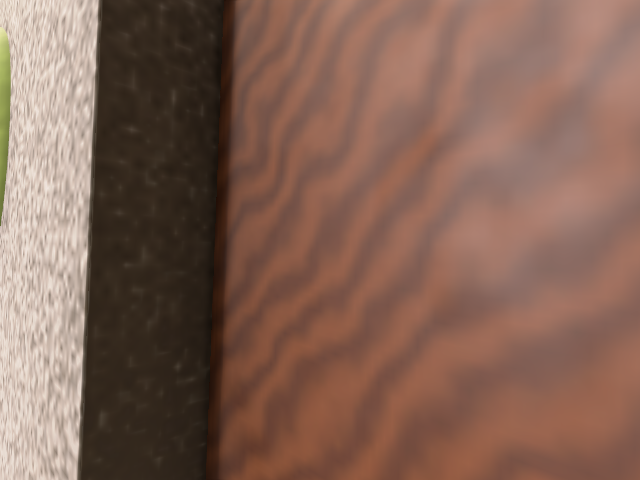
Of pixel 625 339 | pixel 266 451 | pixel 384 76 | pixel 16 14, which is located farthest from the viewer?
pixel 16 14

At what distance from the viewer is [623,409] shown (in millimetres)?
112

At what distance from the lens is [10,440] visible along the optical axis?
33.2cm

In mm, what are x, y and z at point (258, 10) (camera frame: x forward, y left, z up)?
(238, 34, 127)

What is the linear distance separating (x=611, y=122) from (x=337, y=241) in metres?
0.106

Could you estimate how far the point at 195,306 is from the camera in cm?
25.3

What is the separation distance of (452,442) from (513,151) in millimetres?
98

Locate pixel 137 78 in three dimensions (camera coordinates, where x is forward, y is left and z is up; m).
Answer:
(0.229, 0.097, 0.086)

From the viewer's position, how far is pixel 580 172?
12.1cm

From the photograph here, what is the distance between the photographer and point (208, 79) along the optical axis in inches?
10.16

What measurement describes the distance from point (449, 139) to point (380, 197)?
0.035 m

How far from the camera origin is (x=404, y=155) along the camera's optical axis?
164 mm

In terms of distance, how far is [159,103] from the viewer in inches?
9.34

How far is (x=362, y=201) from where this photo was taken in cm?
17.9

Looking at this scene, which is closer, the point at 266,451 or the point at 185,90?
the point at 266,451

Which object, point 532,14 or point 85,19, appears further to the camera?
point 85,19

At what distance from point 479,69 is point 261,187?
0.405ft

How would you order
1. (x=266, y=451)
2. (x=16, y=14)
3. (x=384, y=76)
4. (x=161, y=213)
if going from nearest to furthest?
1. (x=384, y=76)
2. (x=266, y=451)
3. (x=161, y=213)
4. (x=16, y=14)

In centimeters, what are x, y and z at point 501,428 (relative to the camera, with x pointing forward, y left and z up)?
(13.4, -5.6, -5.9)

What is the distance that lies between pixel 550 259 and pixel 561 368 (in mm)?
31

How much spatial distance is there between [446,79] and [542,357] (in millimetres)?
97

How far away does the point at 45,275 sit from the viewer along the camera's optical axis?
273 mm

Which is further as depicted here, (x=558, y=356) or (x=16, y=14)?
(x=16, y=14)
